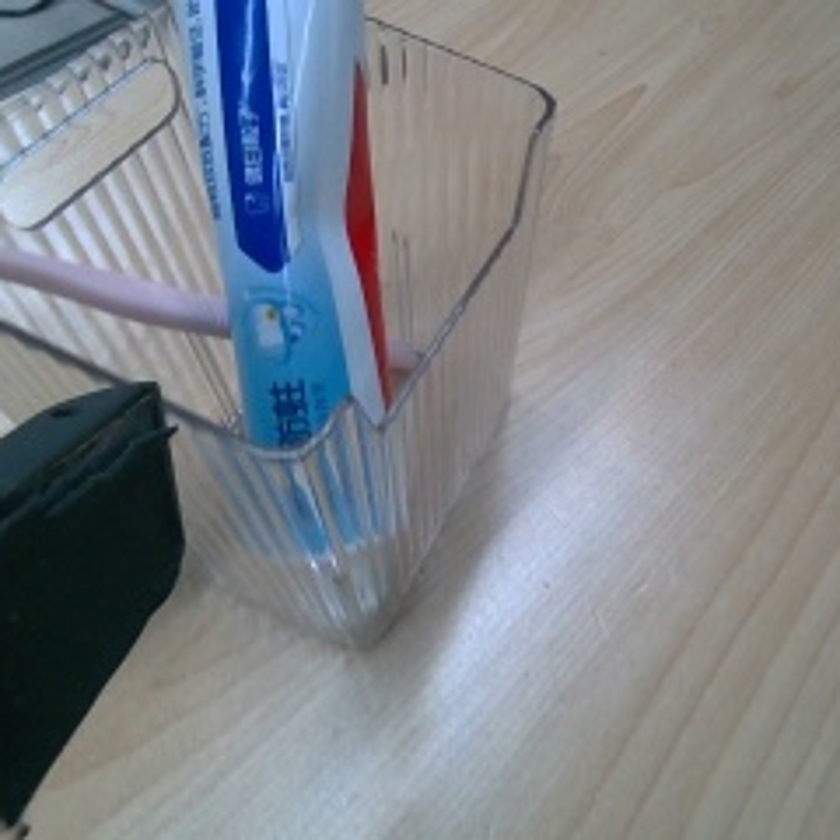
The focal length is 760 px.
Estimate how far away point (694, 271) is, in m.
0.290
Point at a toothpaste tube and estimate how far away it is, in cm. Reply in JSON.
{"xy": [274, 47], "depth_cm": 15.2}
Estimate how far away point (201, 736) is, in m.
0.189
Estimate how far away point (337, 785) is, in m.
0.184
